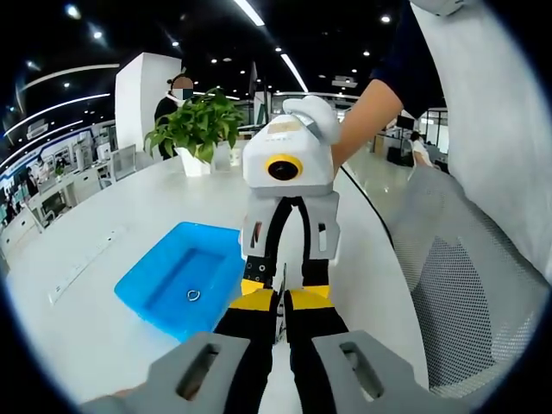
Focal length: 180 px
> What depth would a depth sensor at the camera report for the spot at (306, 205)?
roughly 7 inches
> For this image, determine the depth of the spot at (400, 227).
roughly 12 inches
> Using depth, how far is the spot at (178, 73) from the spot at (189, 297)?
roughly 161 inches
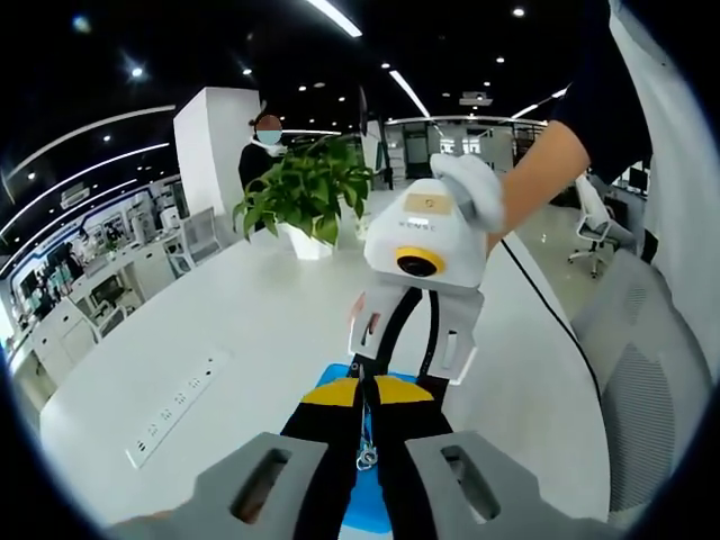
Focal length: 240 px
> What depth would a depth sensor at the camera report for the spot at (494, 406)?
roughly 9 inches
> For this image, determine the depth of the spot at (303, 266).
roughly 26 inches
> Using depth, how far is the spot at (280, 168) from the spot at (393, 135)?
roughly 221 inches
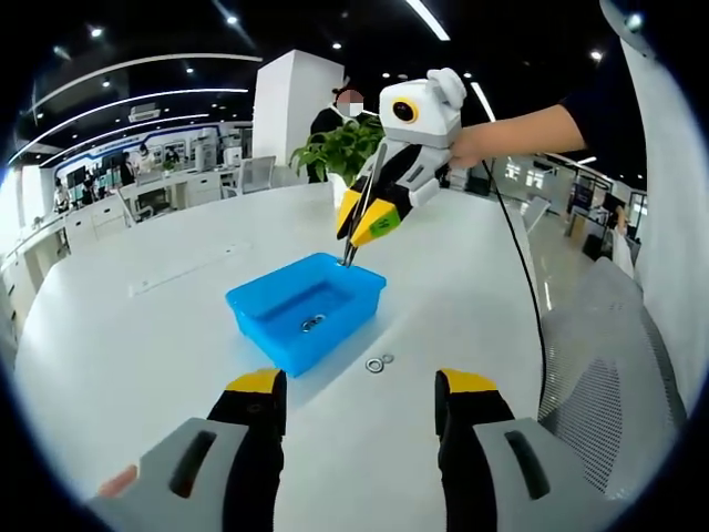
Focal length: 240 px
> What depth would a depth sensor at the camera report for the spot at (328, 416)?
roughly 7 inches
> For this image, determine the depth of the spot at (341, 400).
roughly 8 inches
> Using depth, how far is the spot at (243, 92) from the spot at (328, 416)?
roughly 237 inches
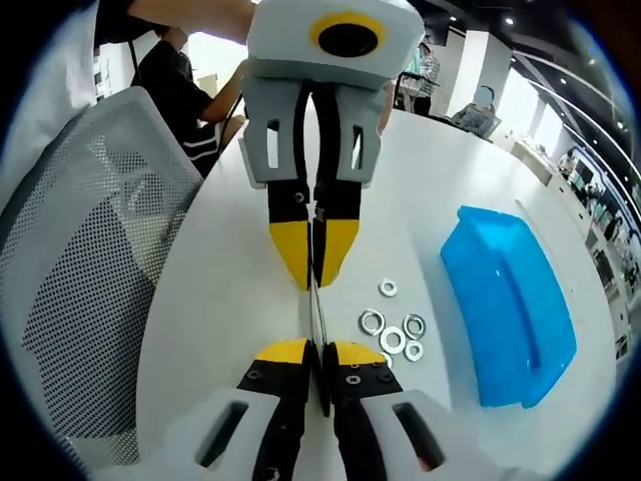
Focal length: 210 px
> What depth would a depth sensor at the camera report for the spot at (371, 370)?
roughly 3 inches
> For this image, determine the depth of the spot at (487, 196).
roughly 11 inches
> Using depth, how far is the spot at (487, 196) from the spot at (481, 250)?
roughly 10 inches
